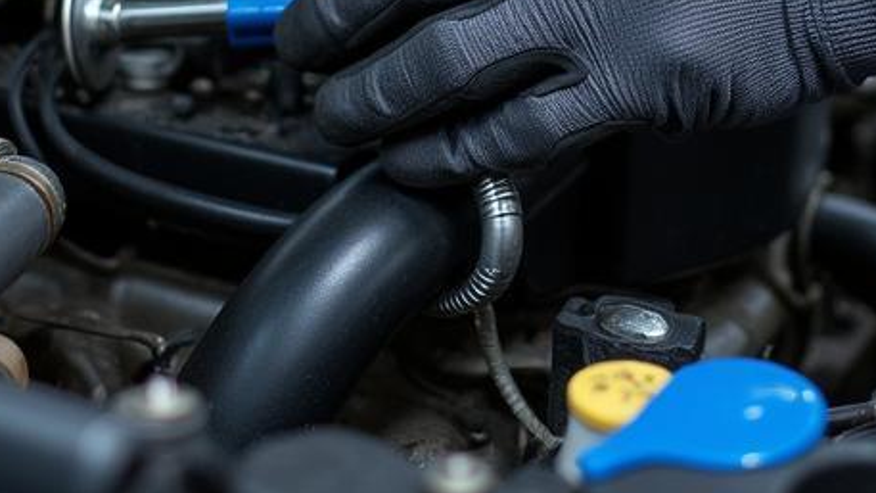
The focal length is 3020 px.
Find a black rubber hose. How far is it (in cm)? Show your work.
Position in the image: (326, 304)
Endpoints: (213, 417), (461, 198)
Size in pixels = sqrt((461 - 213)**2 + (417 - 198)**2) = 331 px
True size ~ 10.7 cm
Depth = focal length * true size / size in pixels = 3020 * 10.7 / 331 = 97.6 cm
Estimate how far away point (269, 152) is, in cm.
107.1
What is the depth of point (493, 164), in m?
1.001
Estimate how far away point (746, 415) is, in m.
0.861
